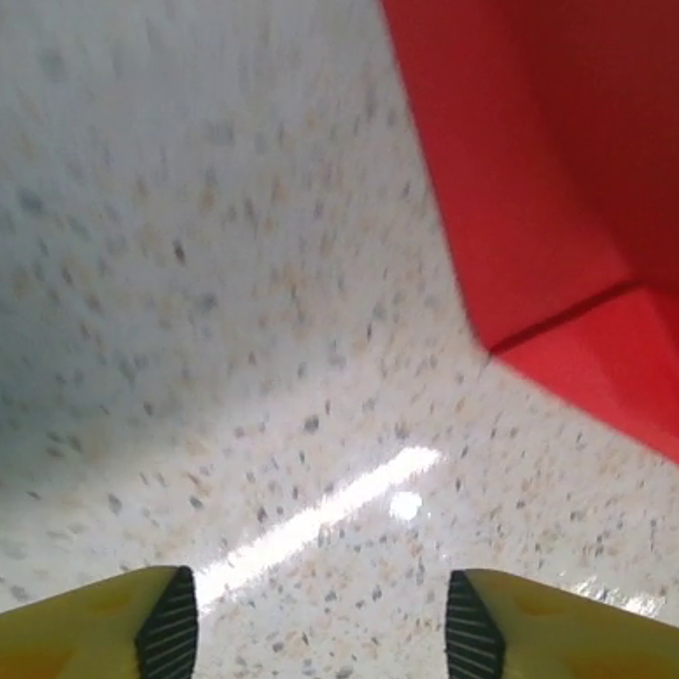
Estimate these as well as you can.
Prompt: Does the hand's line of travel pass the layered red paper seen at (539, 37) at a distance of 3.4 centimetres or less? (Y/N)
Response: N

Prompt: How far is the layered red paper beyond where the jaws currently end, along the gripper axis?
Response: 11.6 centimetres

